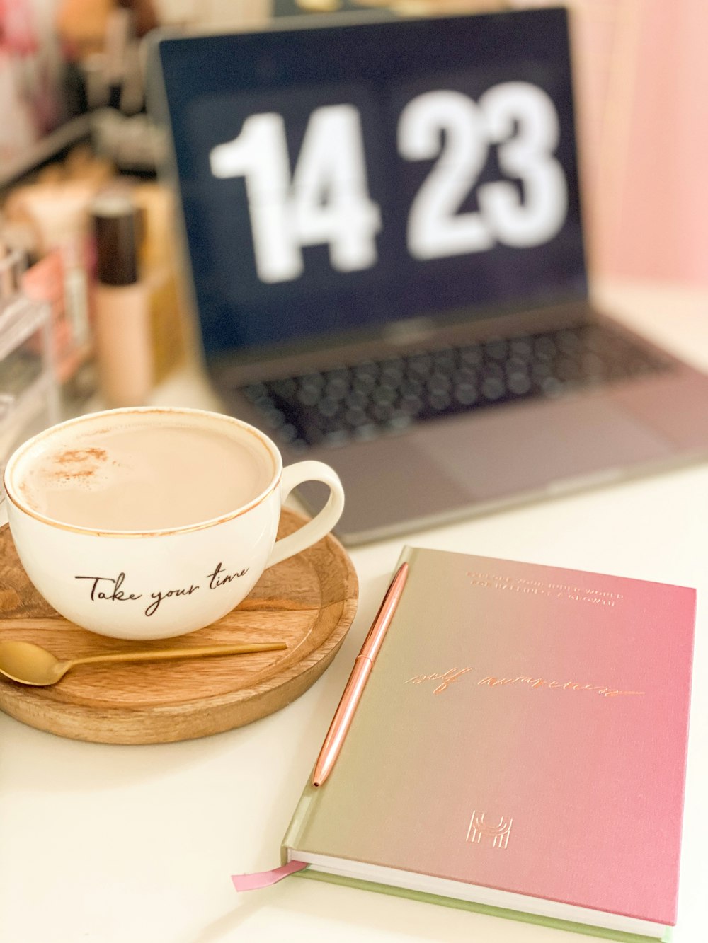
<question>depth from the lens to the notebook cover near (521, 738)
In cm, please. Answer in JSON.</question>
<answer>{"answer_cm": 62.1}</answer>
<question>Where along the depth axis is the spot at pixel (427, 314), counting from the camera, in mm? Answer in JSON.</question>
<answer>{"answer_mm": 973}</answer>
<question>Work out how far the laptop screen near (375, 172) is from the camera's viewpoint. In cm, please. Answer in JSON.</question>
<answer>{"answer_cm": 94.6}</answer>
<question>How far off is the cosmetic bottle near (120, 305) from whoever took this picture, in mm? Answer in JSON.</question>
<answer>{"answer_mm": 861}</answer>
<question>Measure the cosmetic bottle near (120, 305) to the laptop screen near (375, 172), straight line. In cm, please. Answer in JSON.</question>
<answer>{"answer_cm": 19.2}</answer>
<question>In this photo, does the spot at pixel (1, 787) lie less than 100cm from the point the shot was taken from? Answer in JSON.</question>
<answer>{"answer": true}</answer>
